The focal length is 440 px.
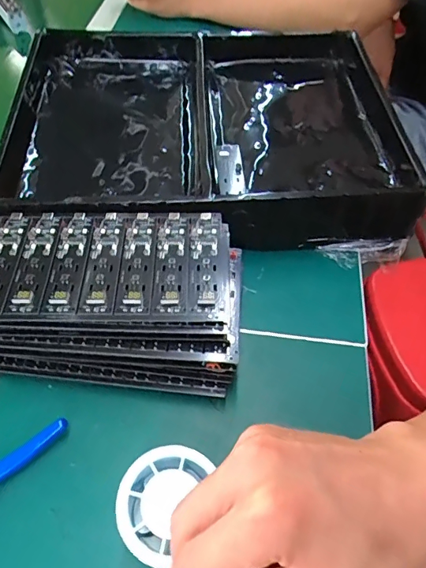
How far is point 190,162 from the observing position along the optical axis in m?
0.431

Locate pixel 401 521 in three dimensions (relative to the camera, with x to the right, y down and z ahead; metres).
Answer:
(0.075, 0.094, 0.179)

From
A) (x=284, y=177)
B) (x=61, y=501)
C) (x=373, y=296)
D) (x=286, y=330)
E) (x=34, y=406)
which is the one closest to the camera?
(x=61, y=501)

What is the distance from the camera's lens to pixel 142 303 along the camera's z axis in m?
0.299

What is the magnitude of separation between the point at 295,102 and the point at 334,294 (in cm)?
23.2

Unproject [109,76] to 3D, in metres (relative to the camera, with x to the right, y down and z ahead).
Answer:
(-0.124, -0.247, 0.522)

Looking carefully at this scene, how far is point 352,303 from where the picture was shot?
1.258ft

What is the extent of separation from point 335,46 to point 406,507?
515 millimetres

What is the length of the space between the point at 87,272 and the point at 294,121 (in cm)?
28.9

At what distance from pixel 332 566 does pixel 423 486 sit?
55 millimetres

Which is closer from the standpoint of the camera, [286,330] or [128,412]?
[128,412]

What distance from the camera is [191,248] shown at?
13.11 inches

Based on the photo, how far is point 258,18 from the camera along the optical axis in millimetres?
736

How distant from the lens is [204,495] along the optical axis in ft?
0.640

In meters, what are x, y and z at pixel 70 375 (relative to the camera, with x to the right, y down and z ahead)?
(-0.105, 0.068, 0.324)

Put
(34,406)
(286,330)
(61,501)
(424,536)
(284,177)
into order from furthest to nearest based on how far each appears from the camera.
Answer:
(284,177), (286,330), (34,406), (61,501), (424,536)

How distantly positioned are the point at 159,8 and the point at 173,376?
2.143 ft

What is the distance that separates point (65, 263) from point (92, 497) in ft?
0.535

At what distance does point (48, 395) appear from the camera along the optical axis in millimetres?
326

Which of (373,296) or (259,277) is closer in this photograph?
(259,277)

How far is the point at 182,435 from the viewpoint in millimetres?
319

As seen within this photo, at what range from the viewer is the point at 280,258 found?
16.03 inches

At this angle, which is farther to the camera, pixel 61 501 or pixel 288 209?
pixel 288 209
